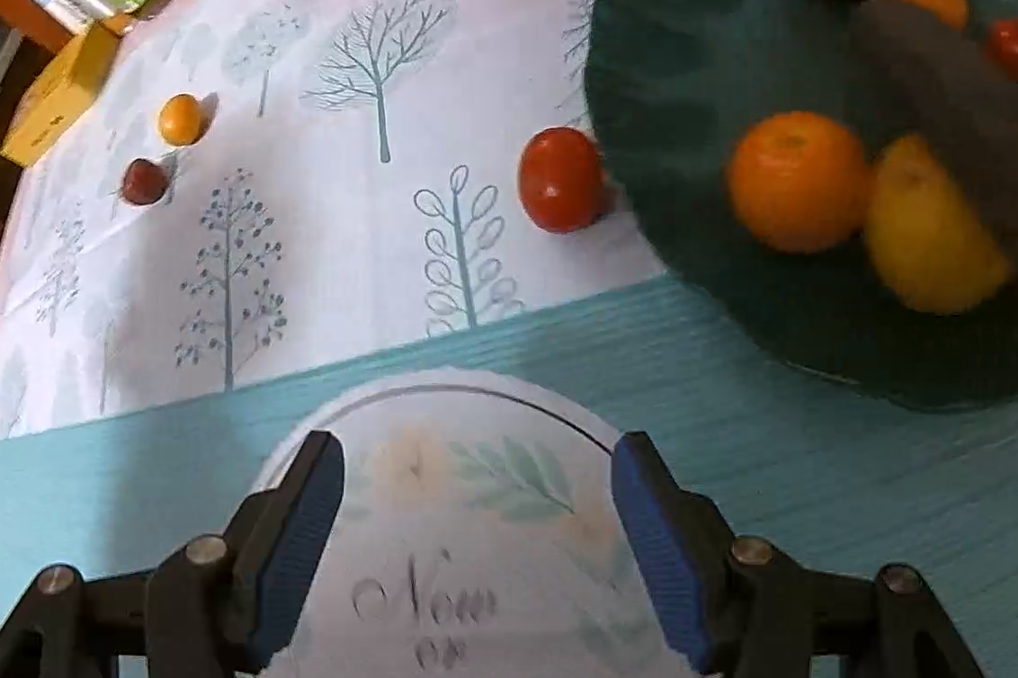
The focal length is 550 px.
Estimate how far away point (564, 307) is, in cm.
19.3
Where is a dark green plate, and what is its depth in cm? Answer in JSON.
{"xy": [674, 40], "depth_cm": 19.5}
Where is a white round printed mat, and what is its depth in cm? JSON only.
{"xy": [476, 579], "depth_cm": 17.4}
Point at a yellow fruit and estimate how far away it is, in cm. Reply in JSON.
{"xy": [925, 237], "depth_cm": 10.9}
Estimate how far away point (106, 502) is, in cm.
26.3
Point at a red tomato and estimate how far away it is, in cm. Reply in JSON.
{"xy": [561, 179], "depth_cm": 17.8}
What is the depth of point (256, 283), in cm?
25.7
